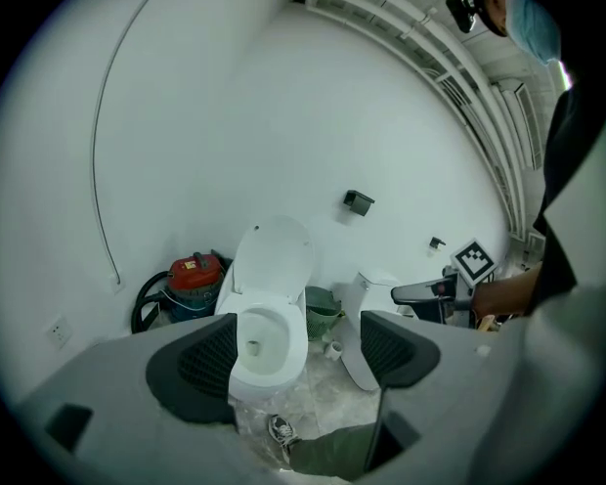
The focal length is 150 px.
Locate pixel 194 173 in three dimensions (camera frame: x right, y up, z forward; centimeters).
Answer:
(-71.3, 45.7, 79.6)

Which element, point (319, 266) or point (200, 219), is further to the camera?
point (319, 266)

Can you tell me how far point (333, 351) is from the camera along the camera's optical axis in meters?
0.90

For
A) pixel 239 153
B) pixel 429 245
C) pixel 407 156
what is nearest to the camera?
pixel 239 153

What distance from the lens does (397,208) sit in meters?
1.13

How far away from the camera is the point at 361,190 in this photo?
1027 mm

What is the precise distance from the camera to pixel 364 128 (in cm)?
87.9

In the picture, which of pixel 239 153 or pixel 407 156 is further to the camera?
pixel 407 156

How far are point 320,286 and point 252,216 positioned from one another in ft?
2.58

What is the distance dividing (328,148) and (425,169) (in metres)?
0.97

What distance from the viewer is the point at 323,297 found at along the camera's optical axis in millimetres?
1239

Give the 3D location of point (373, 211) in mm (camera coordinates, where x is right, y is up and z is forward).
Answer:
(563, 245, 1099)

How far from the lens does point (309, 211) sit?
3.336ft

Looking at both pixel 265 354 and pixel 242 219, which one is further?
pixel 242 219

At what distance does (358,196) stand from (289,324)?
2.818 ft

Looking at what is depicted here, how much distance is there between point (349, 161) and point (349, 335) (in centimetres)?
126.1

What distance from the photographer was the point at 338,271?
121.6 cm

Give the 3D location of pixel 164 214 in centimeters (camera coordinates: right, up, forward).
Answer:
(-79.9, 16.2, 66.1)

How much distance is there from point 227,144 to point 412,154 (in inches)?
57.21

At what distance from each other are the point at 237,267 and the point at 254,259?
92mm

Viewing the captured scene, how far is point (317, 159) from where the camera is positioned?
912 mm

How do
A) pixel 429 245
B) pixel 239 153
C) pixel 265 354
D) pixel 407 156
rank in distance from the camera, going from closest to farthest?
pixel 265 354, pixel 239 153, pixel 407 156, pixel 429 245

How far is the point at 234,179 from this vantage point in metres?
0.86
